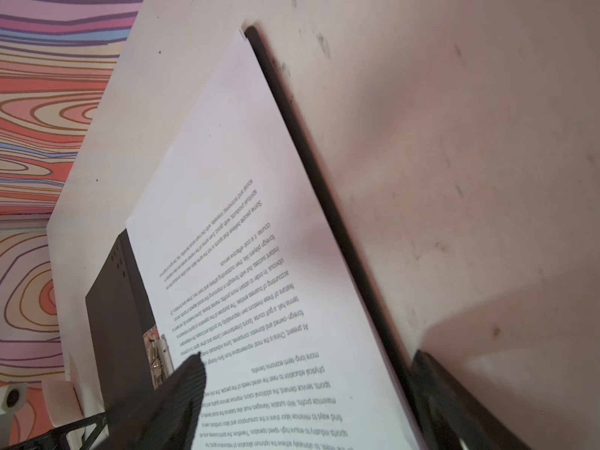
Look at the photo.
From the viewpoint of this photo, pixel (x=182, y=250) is 0.207 metres away.
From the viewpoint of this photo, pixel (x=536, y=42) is 0.070 metres away.
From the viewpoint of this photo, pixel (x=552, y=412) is 0.071 metres away.
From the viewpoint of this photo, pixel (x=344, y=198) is 0.111 metres away.
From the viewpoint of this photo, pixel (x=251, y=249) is 0.153 metres away.
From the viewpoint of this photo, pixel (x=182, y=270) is 0.209 metres away.
